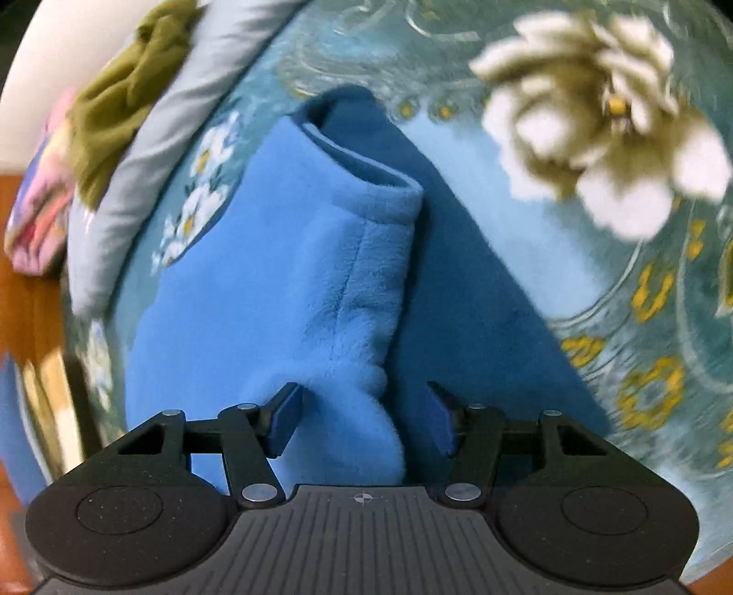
Along the camera's viewing axis, the olive cloth @ (x=115, y=96) is 30.6 cm out.
Of the point at (x=329, y=241) and the garment @ (x=284, y=284), the lower depth value goes to the point at (x=329, y=241).
The camera is separated from the point at (x=486, y=386) by 13.0 cm.
The point at (x=413, y=216) lies at roughly 13.3 cm from the camera.
Between the point at (x=175, y=238) and the point at (x=488, y=331), the lens is nearest to the point at (x=488, y=331).
